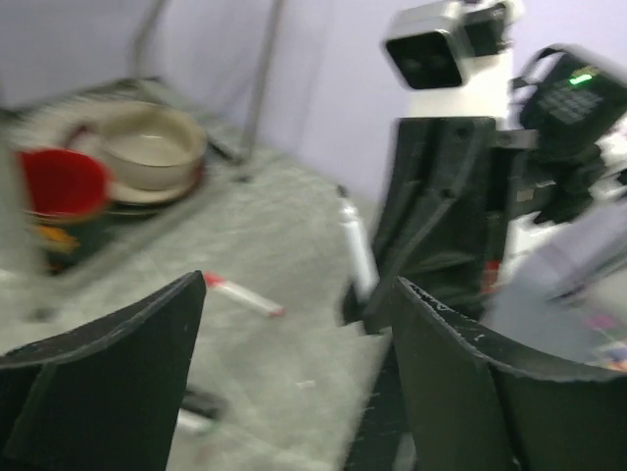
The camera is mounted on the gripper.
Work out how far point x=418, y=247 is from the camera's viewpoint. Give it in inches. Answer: 7.5
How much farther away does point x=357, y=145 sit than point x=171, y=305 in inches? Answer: 26.7
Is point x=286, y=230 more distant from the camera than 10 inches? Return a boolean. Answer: True
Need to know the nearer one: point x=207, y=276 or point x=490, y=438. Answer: point x=490, y=438
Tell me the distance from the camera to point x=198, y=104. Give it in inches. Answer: 35.4
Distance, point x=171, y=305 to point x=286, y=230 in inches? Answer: 21.1
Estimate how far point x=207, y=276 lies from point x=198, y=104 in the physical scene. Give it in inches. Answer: 21.0
